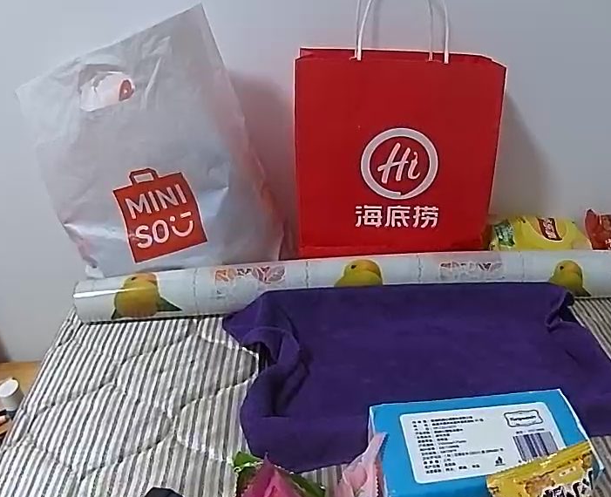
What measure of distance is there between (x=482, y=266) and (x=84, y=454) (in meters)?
0.459

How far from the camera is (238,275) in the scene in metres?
0.580

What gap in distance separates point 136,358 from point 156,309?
0.065 m

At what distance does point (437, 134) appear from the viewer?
1.863 feet

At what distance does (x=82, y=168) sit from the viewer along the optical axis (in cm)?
55.1

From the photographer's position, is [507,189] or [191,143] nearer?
[191,143]

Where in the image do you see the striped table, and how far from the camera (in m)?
[147,423], 0.456 m

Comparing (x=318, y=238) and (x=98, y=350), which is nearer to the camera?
(x=98, y=350)

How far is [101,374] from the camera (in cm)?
52.0

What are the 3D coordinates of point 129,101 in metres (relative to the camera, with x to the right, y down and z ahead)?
(-0.177, -0.148, 0.497)

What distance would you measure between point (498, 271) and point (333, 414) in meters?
0.267

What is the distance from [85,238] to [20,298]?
0.304 m

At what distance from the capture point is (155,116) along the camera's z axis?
51.1 centimetres

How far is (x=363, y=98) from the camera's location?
552 mm

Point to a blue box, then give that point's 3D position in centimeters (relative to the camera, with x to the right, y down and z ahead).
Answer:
(476,447), at (11.4, 13.4, 33.1)

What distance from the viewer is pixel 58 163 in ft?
1.800

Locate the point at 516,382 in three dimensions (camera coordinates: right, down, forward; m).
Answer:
(0.200, 0.126, 0.471)

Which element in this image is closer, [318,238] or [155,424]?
[155,424]

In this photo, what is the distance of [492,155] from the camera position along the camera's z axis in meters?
0.581
